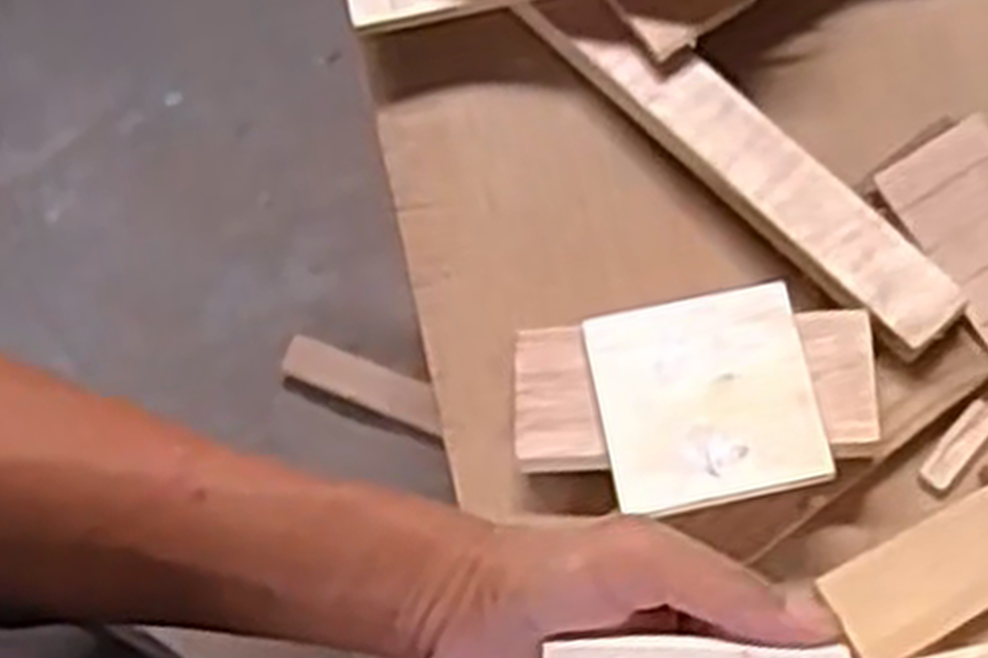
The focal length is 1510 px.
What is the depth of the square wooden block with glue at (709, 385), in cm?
63.5
